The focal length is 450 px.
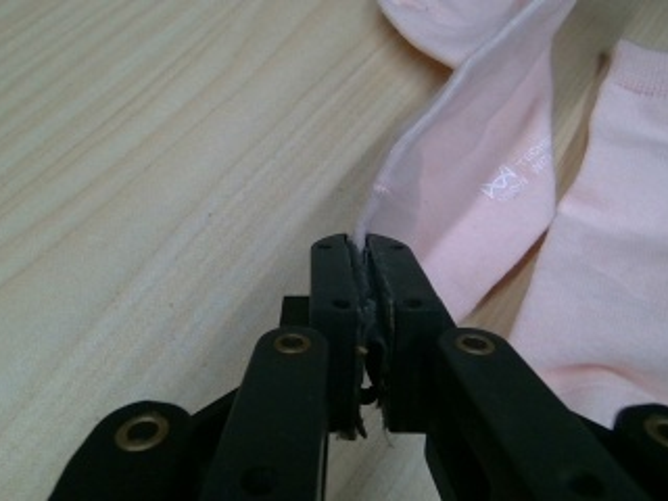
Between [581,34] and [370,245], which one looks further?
[581,34]

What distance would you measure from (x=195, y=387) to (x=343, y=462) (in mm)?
42

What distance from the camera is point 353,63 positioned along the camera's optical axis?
0.533 ft

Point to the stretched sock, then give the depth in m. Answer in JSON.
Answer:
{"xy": [485, 165], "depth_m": 0.127}

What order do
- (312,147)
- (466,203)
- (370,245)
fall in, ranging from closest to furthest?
(370,245), (466,203), (312,147)

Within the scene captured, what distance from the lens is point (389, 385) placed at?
0.077 meters

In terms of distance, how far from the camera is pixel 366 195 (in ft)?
0.464

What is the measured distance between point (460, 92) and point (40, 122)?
129mm

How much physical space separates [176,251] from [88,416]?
4.8 cm

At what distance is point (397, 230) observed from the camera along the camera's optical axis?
0.359ft

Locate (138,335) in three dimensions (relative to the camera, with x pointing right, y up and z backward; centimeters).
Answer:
(-5.2, -2.3, -11.9)

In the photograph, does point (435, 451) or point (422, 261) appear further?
point (422, 261)

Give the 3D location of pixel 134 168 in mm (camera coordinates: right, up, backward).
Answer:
(-62, 26, -138)

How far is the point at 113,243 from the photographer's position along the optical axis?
128mm

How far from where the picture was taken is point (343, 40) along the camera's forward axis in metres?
0.166

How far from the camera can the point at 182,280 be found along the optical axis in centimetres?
12.6

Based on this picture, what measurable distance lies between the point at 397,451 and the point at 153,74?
0.141m

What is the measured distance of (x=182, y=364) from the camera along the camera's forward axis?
0.117 meters

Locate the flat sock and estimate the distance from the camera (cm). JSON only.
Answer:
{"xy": [656, 259], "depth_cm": 14.1}
